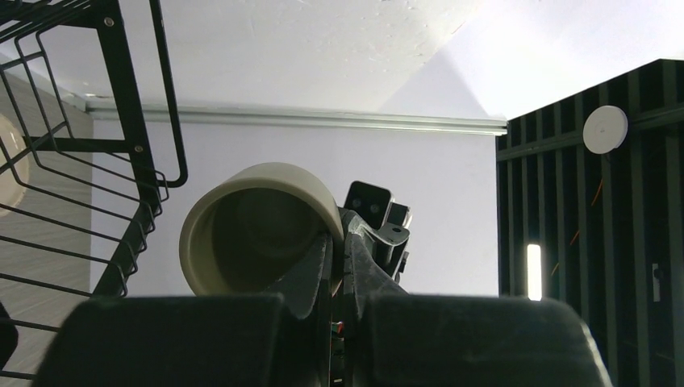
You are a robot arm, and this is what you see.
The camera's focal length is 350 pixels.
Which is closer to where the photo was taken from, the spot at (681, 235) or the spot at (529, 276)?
the spot at (681, 235)

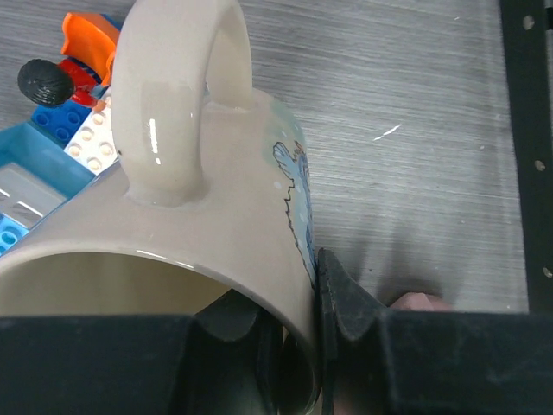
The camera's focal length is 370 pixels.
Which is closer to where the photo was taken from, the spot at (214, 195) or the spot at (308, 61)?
the spot at (214, 195)

